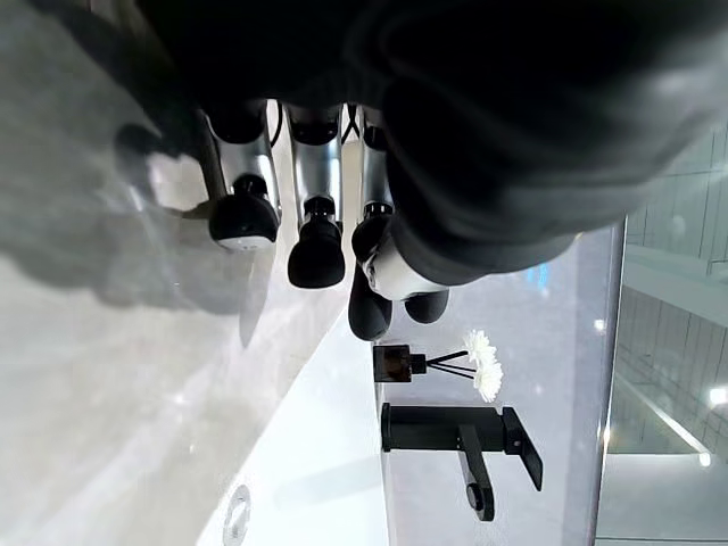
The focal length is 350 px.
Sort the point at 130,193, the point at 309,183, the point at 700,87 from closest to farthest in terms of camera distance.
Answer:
the point at 700,87 → the point at 130,193 → the point at 309,183

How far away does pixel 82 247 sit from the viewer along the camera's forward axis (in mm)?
66

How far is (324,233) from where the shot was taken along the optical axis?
0.482 feet

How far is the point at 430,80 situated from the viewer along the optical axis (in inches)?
1.97

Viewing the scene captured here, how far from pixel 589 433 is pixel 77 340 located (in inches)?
25.70

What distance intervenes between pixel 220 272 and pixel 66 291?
0.052m

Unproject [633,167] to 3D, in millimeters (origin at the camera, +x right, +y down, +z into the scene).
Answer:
(34, -17, 47)

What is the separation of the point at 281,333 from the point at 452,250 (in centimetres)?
10.3

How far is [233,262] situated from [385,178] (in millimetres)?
61

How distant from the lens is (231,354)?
0.399 feet

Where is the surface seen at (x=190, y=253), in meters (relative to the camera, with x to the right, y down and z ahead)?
(-0.052, -0.012, 0.102)

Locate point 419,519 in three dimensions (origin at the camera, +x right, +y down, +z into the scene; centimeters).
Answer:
(7.9, 38.0, 60.3)

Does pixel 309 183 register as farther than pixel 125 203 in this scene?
Yes

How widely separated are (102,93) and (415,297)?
0.334 feet

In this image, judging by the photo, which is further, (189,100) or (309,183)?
(309,183)

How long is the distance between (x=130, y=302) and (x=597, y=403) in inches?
24.55

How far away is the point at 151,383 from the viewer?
0.088 m

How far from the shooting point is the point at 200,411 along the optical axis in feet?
0.350

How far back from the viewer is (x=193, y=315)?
0.338ft

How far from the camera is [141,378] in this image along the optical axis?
0.085 metres

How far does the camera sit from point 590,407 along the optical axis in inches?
21.22

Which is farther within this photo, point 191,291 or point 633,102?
point 191,291

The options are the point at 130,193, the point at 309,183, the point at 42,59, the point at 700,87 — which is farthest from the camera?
the point at 309,183
